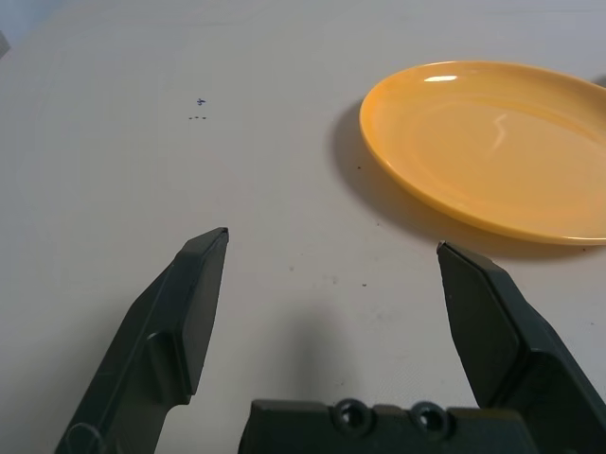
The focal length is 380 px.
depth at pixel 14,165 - 25.1 cm
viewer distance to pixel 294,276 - 18.0 cm
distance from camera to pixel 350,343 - 15.7 cm
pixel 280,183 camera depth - 22.4 cm
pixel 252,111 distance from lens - 27.7 cm
